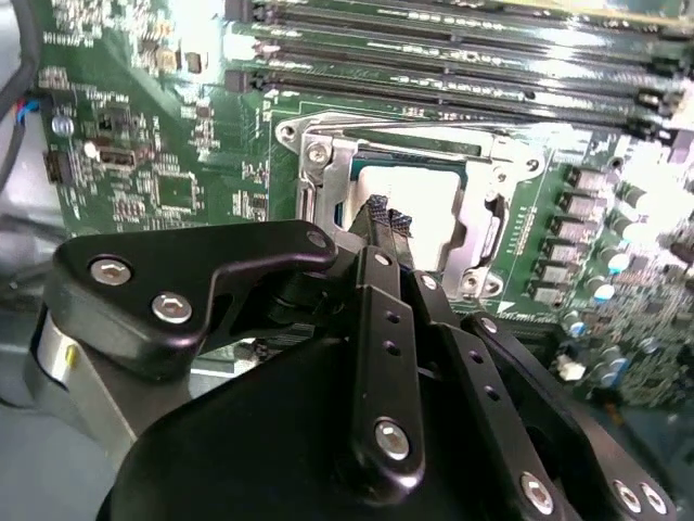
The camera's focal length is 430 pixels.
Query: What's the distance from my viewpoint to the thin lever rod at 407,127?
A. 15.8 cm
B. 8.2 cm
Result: A
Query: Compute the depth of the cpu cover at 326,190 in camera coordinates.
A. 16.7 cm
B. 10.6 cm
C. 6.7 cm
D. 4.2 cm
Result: A
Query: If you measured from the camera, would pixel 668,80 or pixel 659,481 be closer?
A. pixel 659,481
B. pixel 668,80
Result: B
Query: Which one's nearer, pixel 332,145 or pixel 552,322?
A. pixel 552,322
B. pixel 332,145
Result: B
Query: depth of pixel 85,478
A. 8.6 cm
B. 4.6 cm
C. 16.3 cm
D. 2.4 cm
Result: C
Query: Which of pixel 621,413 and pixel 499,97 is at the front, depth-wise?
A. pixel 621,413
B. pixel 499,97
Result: B
